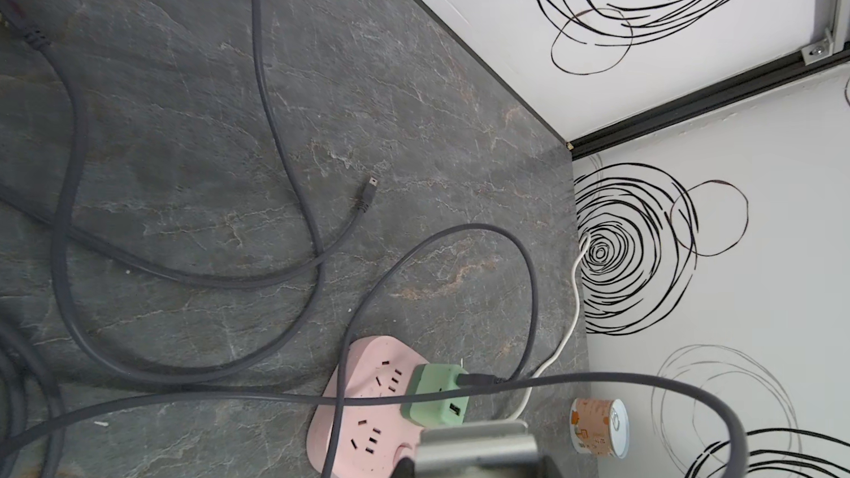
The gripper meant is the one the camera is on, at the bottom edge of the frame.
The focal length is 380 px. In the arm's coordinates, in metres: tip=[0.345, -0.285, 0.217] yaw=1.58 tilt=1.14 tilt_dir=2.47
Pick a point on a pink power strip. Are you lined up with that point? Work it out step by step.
Pink power strip: at (363, 460)
Where the gripper would land, going straight down: (477, 470)
Offset right in the picture ≈ 0.102 m, ignoring height (the point only appears left of the landing spot because of the viewpoint)
Offset up in the picture ≈ -0.027 m, ignoring height (the point only appears above the landing spot because of the viewpoint)
Picture right, in the arm's axes = (cos(yaw), sin(yaw)) = (cos(1.58), sin(1.58)) = (-0.009, 1.000)
Picture up, in the arm's axes = (-sin(yaw), cos(yaw)) = (-1.000, -0.009)
Move = offset right × picture right + offset up × picture up = 0.102 × (-0.009, 1.000) + (-0.027) × (-1.000, -0.009) = (0.026, 0.102) m
New position = tip + move = (0.345, -0.285) + (0.026, 0.102) = (0.371, -0.183) m
Distance to move = √(0.026² + 0.102²) = 0.105 m
Lined up (within 0.02 m)? 0.105 ≥ 0.02, so no
